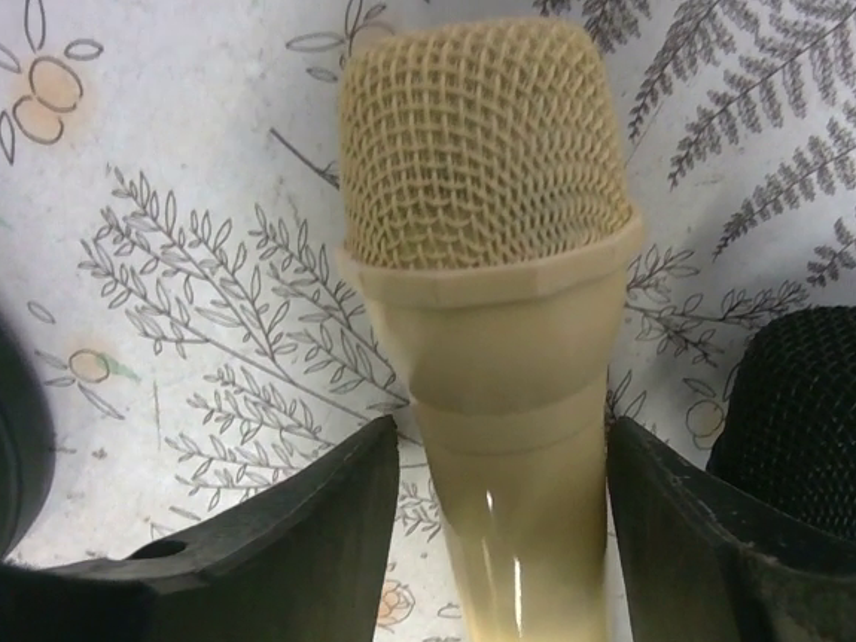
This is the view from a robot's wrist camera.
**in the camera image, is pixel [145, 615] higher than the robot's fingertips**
No.

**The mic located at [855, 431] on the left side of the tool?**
No.

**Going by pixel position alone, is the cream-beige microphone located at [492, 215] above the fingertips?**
Yes.

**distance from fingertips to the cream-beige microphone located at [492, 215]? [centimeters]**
roughly 6.4cm

